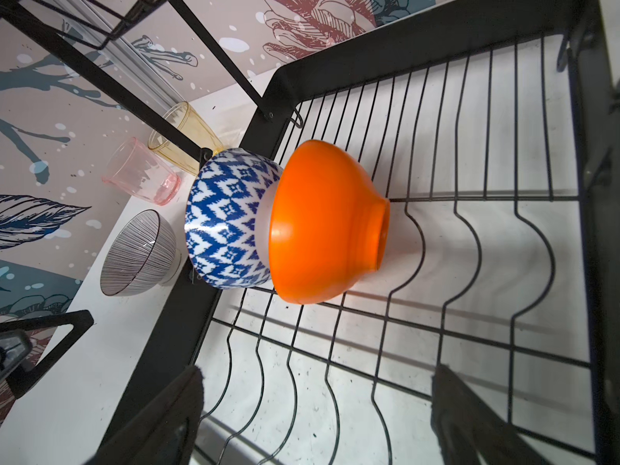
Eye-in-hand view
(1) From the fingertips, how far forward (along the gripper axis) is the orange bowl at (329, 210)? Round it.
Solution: 0.07 meters forward.
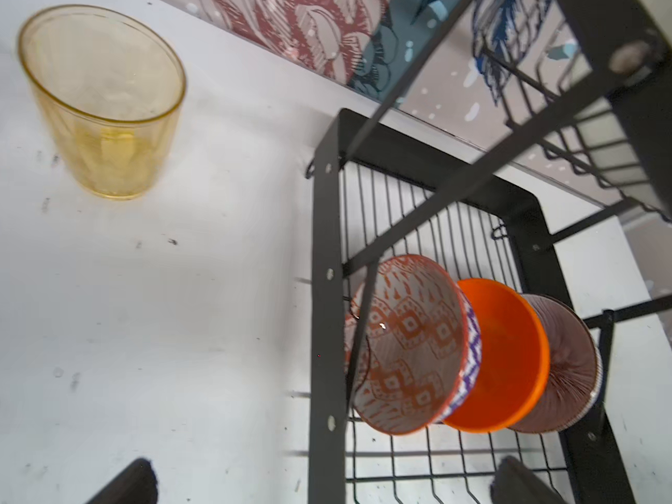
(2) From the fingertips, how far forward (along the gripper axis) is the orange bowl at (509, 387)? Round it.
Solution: 0.13 meters forward.
